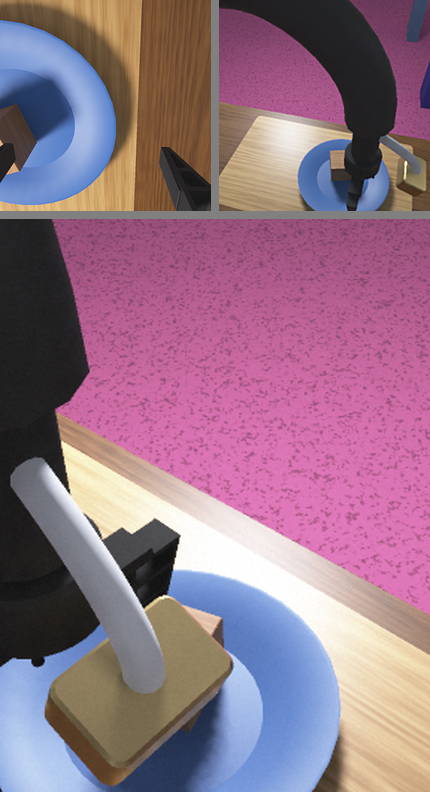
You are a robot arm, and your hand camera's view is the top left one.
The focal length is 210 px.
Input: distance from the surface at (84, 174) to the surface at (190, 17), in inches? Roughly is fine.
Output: 8in.
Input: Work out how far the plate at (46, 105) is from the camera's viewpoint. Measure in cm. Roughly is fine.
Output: 23cm.
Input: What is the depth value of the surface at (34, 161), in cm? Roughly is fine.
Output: 26cm.
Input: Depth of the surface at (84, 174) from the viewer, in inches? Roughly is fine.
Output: 10in.
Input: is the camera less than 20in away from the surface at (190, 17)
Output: Yes.
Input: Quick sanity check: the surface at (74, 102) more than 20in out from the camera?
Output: No.
